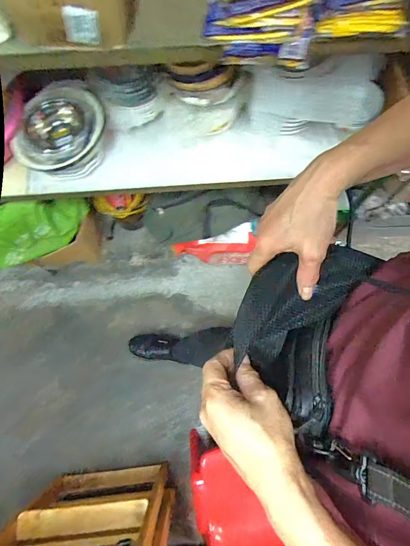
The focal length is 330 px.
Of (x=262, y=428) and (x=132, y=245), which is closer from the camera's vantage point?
(x=262, y=428)

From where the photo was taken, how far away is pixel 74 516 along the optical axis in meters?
0.85

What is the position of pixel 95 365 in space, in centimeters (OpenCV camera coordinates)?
(-42.7, 36.3, 128.5)

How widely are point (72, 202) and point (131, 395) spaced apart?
2.372 ft

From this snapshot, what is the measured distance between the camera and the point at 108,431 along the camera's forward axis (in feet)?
3.90

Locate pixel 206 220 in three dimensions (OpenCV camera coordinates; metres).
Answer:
(0.007, -0.184, 1.163)

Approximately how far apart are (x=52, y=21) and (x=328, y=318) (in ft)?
1.89

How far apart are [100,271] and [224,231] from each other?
558mm

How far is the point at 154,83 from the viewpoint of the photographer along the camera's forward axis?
80.9 cm

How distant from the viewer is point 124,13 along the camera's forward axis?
1.661ft

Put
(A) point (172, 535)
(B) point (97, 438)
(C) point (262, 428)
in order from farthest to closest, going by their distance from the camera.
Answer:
(B) point (97, 438) > (A) point (172, 535) > (C) point (262, 428)

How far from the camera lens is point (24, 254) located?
1.06 m

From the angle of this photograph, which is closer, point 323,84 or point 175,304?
point 323,84

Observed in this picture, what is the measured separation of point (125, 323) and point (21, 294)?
49.7cm

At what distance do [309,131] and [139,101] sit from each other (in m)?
0.46

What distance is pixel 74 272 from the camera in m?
1.36

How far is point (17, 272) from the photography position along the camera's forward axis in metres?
1.43

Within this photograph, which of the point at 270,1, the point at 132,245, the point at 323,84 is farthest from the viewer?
the point at 132,245

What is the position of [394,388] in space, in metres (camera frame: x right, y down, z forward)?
(0.138, 0.084, 0.240)

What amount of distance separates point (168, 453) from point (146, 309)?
0.53 m

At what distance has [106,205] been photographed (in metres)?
1.12

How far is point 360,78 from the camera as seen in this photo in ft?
2.35

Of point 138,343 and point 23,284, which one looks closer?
point 138,343
